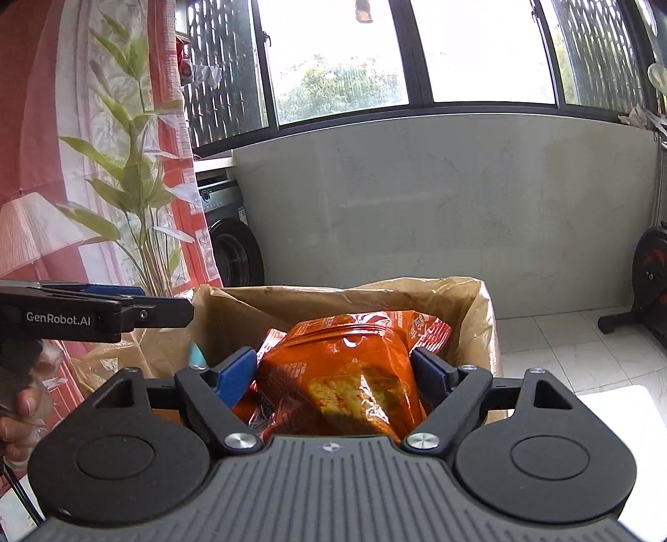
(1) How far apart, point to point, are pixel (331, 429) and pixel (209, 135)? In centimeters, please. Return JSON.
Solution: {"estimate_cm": 189.6}
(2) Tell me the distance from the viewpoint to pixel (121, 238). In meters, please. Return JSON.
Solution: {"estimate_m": 0.559}
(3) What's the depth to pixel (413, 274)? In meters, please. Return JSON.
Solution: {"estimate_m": 1.442}
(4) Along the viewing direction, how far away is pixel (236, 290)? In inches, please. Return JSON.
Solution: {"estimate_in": 13.3}
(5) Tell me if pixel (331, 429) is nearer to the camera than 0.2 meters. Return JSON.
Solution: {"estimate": true}
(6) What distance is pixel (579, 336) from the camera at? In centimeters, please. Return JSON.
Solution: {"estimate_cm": 110.3}
